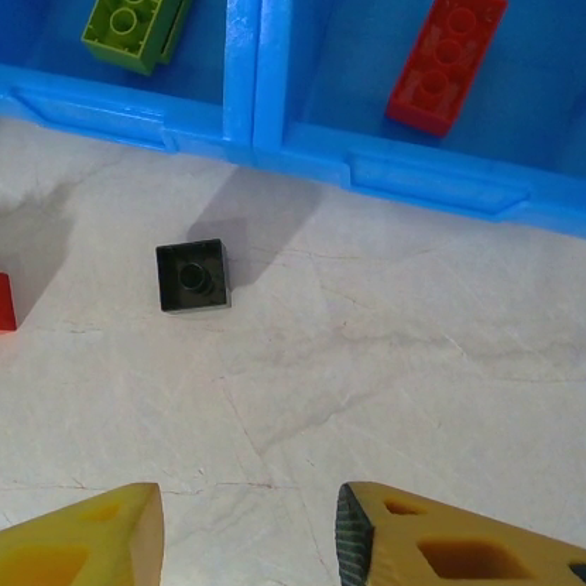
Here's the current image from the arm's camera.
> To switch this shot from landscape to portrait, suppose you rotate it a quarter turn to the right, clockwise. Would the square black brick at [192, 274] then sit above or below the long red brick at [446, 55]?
above
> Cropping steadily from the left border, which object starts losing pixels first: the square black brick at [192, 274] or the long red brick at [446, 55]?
the square black brick
